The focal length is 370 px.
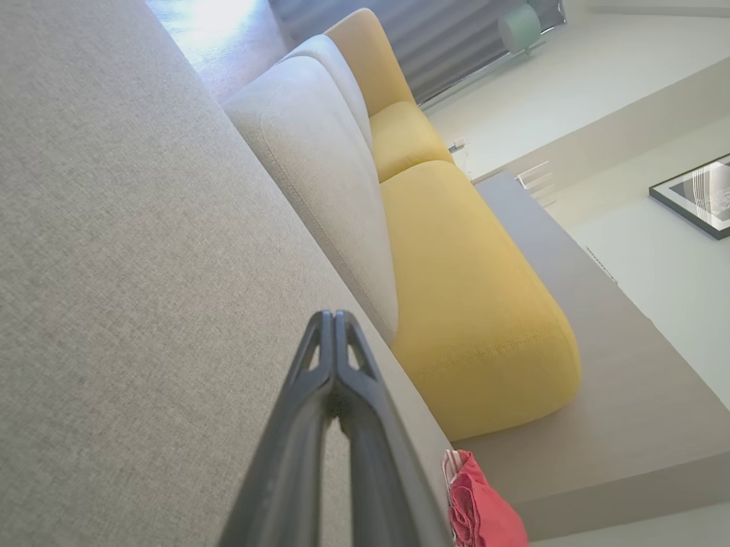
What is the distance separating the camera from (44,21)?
197 millimetres

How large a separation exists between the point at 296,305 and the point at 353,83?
2.199 meters

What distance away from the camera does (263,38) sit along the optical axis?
225.7 centimetres

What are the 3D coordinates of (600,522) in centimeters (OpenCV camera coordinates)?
(56.2, 59.4, 88.3)

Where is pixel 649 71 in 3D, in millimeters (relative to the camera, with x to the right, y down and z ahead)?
(1431, -1024, 1980)

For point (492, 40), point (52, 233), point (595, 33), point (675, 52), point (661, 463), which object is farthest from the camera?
point (492, 40)

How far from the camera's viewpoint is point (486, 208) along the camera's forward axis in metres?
1.273

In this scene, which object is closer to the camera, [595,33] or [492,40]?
[595,33]

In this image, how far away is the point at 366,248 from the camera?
766 mm

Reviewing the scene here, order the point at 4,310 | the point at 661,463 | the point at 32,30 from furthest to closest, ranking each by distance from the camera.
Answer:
the point at 661,463 > the point at 32,30 > the point at 4,310

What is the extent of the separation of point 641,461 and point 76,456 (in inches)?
38.69

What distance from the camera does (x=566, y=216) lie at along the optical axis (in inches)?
73.66

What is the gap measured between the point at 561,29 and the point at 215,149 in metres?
3.894

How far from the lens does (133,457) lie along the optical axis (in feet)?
0.473

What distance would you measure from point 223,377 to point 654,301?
1.543m

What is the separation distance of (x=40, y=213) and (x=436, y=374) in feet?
2.542

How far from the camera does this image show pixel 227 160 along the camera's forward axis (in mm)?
329

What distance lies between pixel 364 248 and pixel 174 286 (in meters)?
0.570

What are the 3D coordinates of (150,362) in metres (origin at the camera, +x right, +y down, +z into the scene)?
(-0.103, 0.043, 0.168)

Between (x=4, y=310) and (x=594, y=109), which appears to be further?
(x=594, y=109)

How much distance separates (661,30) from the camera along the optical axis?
2279mm

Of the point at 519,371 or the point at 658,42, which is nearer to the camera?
the point at 519,371

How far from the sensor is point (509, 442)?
0.912 metres
